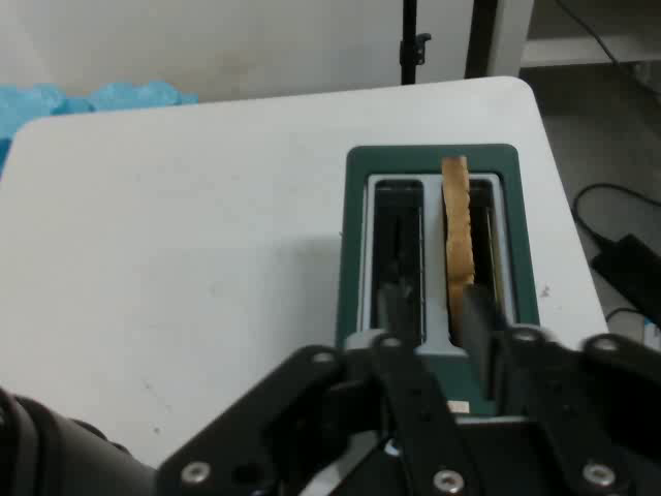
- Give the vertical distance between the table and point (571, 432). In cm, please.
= 40.7
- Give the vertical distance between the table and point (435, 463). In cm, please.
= 41.2
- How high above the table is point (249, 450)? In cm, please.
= 40.3
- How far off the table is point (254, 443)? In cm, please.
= 40.2
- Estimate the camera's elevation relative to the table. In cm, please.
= 51.4
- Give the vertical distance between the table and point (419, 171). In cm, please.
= 16.3
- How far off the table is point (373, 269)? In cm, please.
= 16.1
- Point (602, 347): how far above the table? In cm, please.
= 37.6
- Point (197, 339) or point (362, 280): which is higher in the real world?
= point (362, 280)
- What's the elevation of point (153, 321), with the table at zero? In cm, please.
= 0.0
